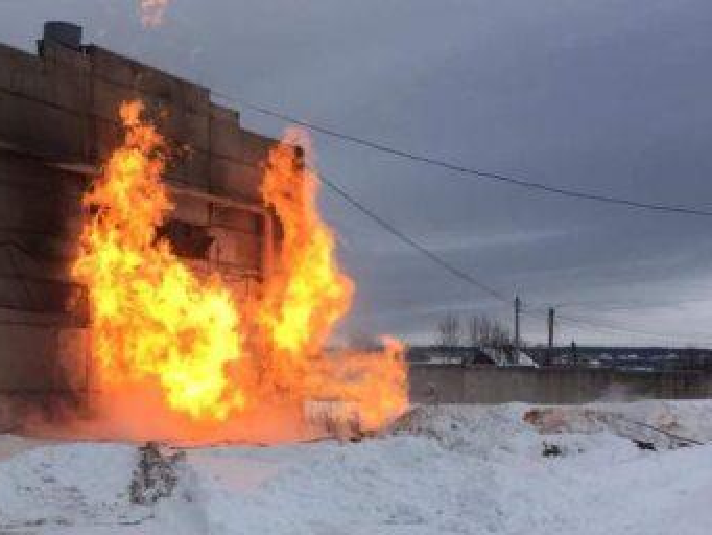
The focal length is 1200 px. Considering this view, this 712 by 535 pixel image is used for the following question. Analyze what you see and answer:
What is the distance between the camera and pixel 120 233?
23988mm

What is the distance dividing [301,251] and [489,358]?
114 feet

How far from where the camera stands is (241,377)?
1080 inches

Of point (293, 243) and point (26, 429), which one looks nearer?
point (26, 429)

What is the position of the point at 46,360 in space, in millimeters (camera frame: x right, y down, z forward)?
(-5928, 1788, 22609)

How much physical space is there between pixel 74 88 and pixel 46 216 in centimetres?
276

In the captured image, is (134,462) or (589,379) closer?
(134,462)

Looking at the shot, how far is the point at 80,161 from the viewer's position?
23.2m

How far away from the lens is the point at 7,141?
21683 mm

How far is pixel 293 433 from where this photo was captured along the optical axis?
2613 centimetres

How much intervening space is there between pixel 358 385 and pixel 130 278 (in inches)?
294

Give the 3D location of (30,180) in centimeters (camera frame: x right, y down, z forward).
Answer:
(-619, -165, 2238)

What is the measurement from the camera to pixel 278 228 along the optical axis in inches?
1180

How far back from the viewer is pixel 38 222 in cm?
2258

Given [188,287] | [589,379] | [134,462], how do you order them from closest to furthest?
[134,462] → [188,287] → [589,379]

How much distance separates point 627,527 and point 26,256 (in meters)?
12.6

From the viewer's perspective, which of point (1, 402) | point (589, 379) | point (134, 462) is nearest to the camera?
point (134, 462)

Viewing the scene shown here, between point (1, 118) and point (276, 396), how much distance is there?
33.5 feet

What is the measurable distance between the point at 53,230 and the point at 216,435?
5368mm

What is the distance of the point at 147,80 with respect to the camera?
84.9ft

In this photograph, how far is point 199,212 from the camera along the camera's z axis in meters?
27.1

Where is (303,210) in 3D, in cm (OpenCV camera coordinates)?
(-131, -143, 2990)

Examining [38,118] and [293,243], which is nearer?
[38,118]
